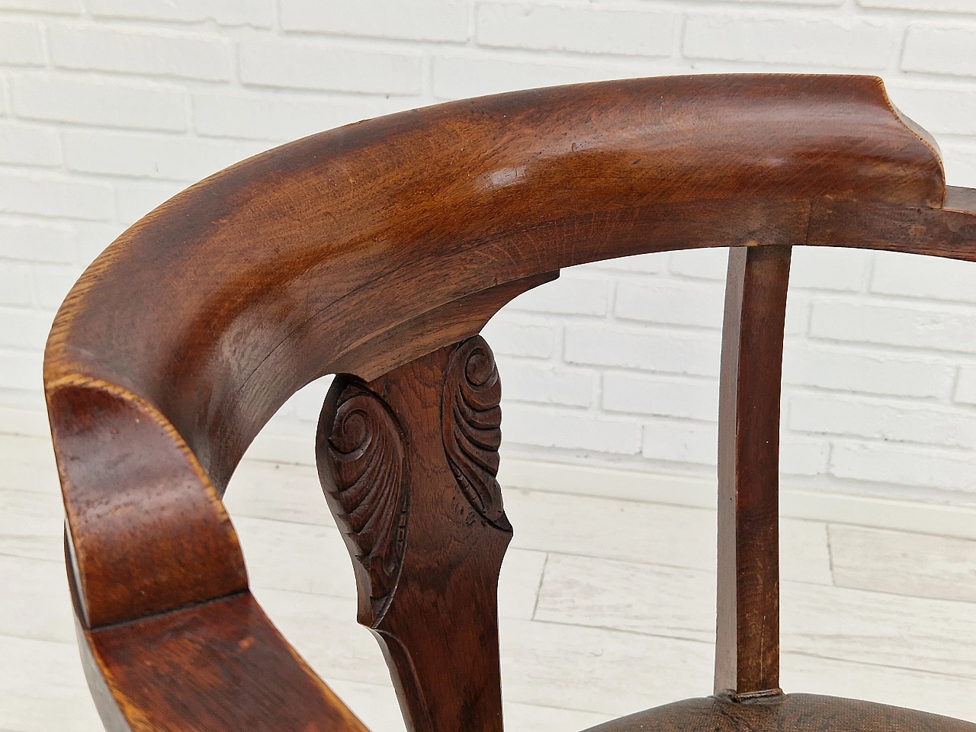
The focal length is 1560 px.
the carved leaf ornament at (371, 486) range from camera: 70.2 cm
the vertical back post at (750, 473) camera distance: 80.0 cm
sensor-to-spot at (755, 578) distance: 81.5 cm
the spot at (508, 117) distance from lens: 69.4 cm
